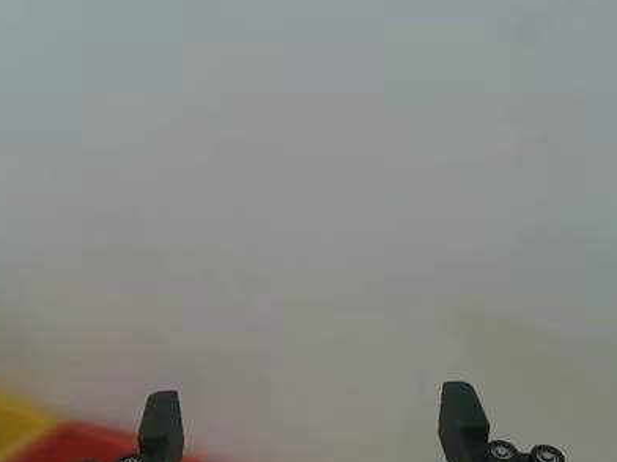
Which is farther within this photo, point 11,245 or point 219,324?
point 11,245

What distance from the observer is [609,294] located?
0.302 meters

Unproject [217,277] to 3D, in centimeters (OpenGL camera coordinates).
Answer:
(-5.8, -3.0, -39.7)

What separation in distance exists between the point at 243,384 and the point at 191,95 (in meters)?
0.192

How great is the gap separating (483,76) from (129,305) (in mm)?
281

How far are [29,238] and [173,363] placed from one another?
0.147 m

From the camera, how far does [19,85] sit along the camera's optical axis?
41.7cm

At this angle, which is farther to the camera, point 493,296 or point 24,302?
point 24,302

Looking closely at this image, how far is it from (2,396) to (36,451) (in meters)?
0.088

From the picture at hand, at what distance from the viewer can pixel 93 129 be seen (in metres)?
0.402

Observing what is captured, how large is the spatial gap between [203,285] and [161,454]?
0.847 feet

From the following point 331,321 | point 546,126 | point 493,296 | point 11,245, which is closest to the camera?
point 546,126

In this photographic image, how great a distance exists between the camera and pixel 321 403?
1.289ft

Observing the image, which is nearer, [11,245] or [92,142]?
[92,142]

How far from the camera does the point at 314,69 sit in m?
0.330

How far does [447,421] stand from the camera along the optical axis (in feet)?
0.541

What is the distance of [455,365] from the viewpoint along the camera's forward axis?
348 millimetres

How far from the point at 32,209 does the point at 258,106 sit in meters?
0.207

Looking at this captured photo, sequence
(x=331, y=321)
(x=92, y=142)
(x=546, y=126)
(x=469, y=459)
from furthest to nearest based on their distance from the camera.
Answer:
1. (x=92, y=142)
2. (x=331, y=321)
3. (x=546, y=126)
4. (x=469, y=459)

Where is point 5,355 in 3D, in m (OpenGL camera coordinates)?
(-0.258, -0.107, -0.511)

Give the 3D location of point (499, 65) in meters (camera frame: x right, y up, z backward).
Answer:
(0.088, 0.077, -0.294)

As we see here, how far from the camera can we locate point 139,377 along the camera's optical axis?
0.453 meters

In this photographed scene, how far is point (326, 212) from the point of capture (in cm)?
35.3
